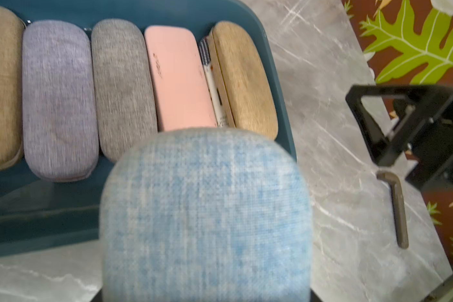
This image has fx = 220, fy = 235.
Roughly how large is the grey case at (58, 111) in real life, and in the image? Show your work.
Actual size ≈ 15.9 cm
Edge pixels: (54, 20), (62, 181)
Size in pixels = √((62 - 54)² + (181 - 20)²) = 161 px
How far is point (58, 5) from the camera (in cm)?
24.0
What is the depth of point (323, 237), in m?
0.33
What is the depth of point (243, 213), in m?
0.06
